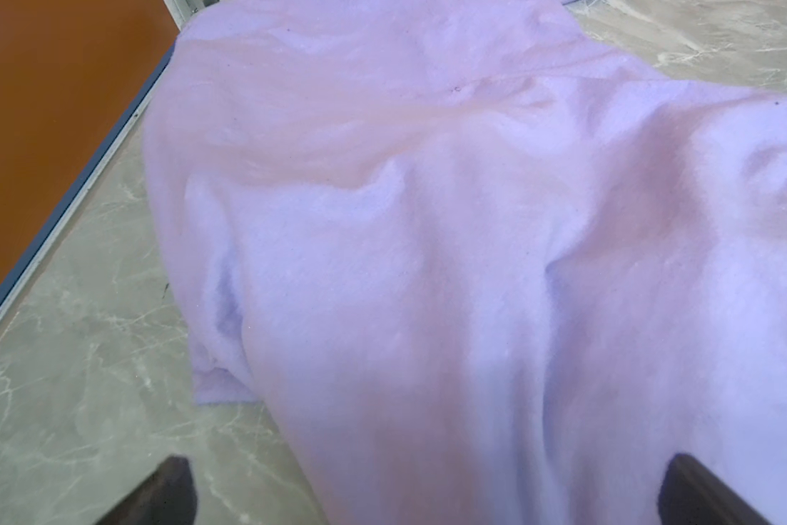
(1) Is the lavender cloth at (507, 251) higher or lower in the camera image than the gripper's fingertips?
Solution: higher
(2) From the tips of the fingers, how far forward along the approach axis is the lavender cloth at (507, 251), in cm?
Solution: 8.3
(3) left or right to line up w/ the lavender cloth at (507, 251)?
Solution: right
